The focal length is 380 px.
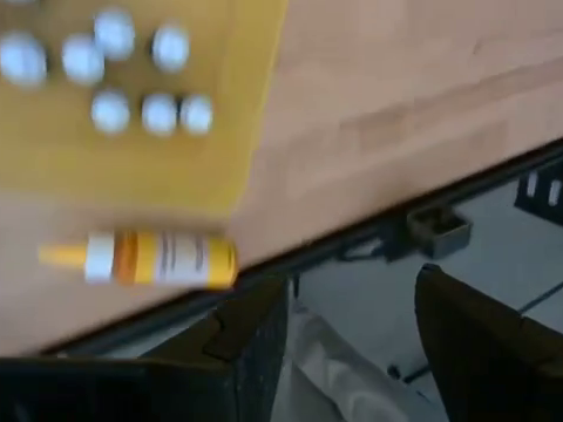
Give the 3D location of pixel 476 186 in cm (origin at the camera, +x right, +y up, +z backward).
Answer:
(20.6, 2.5, -38.7)

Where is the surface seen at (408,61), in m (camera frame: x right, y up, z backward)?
(0.103, 0.120, -0.300)

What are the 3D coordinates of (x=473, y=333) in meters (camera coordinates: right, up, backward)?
(0.035, -0.023, -0.067)

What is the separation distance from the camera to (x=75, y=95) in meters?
0.220

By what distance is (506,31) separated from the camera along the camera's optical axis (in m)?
0.325

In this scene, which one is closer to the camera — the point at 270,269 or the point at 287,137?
the point at 287,137

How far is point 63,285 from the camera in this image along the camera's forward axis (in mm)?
266

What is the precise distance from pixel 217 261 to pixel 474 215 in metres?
0.286

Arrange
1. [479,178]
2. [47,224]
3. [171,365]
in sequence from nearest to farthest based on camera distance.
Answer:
1. [171,365]
2. [47,224]
3. [479,178]

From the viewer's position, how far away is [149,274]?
0.250 m

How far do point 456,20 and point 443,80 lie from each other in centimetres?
4.7

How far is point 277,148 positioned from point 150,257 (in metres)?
0.117

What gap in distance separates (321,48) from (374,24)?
0.153ft

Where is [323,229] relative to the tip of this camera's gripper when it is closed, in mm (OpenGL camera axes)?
(20, 4, -226)

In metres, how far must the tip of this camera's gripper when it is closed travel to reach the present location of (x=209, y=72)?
0.185

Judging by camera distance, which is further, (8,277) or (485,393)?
(8,277)

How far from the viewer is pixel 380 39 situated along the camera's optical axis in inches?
11.13

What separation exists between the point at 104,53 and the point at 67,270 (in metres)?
0.150

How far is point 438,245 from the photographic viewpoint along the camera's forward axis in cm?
31.7

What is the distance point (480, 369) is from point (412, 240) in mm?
285

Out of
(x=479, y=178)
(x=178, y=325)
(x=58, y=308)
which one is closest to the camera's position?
(x=58, y=308)

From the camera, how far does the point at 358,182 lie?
1.074ft

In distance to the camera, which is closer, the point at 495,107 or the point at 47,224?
the point at 47,224

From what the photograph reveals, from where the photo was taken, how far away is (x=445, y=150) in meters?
0.353

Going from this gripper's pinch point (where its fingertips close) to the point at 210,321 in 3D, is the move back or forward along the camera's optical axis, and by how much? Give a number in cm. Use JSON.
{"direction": "back", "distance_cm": 3.9}

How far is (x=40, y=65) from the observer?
0.181m

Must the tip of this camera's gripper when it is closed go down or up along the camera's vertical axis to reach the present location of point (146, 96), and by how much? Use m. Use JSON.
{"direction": "up", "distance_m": 0.090}
